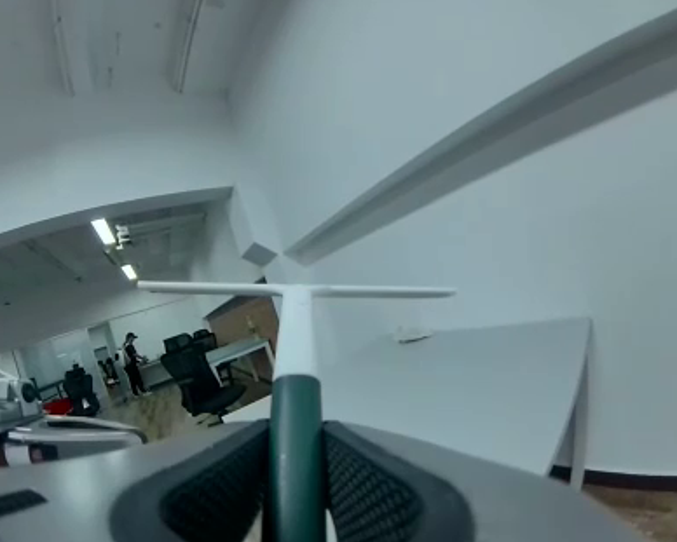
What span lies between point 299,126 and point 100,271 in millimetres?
6089

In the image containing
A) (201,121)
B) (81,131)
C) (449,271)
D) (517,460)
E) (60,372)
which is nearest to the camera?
(517,460)

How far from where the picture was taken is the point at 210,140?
1.982 meters

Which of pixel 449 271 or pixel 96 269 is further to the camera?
pixel 96 269

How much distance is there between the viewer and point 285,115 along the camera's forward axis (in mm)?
1574

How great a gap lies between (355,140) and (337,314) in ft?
3.773

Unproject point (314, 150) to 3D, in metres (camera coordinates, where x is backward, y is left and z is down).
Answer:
(-1.446, 0.121, -0.687)

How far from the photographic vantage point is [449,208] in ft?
3.618

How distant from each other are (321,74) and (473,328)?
1464 millimetres

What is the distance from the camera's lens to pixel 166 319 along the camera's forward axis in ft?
15.469

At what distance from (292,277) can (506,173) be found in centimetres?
152.1

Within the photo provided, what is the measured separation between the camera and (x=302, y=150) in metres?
1.529

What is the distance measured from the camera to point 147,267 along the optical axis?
4.911 meters

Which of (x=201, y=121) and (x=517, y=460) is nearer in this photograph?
(x=517, y=460)

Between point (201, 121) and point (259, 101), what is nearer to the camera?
point (259, 101)

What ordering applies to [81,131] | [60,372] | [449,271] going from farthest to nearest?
[60,372] → [81,131] → [449,271]

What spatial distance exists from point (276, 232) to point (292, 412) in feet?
6.561

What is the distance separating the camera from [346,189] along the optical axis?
133.2cm

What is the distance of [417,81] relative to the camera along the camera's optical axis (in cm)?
90.3

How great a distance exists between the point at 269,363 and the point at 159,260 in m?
3.866

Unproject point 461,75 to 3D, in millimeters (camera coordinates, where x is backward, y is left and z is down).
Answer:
(-781, -433, -666)

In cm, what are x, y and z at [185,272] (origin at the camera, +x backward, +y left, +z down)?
(-539.3, 345.2, -0.4)

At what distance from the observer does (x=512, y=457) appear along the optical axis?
357 mm
